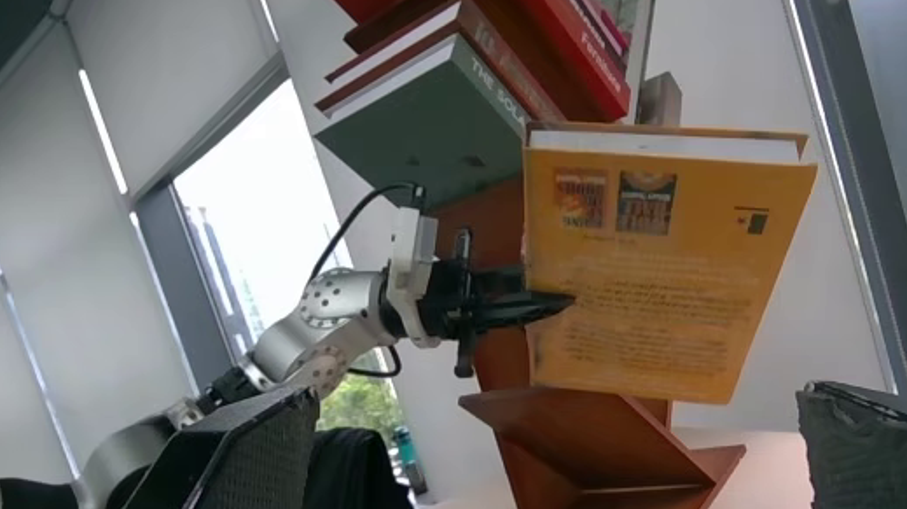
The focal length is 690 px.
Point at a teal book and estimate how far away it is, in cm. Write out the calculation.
Position in the image: (439, 123)
Opposite edges: (388, 71), (465, 194)
Size in pixels = √((465 − 388)² + (194 − 71)²) = 145 px
Real size ≈ 11.7 cm
Distance from the camera = focal length × real size / size in pixels = 690 × 11.7 / 145 = 55.7 cm
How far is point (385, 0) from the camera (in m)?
0.595
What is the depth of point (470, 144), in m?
0.545
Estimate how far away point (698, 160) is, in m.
0.364
